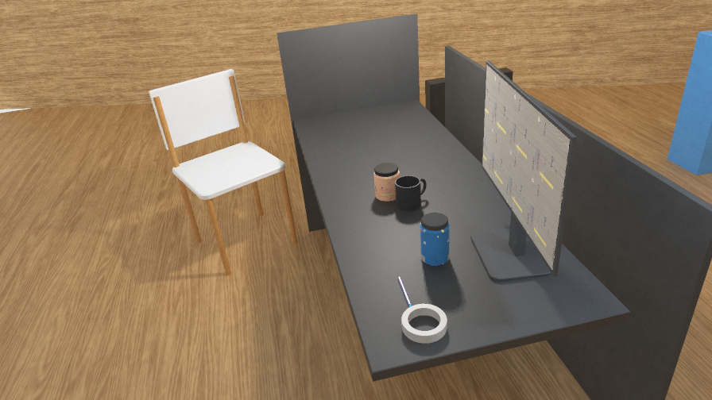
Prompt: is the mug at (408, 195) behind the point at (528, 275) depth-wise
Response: yes

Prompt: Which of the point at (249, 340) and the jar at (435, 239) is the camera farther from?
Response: point at (249, 340)

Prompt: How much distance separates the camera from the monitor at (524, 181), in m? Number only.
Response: 1.22

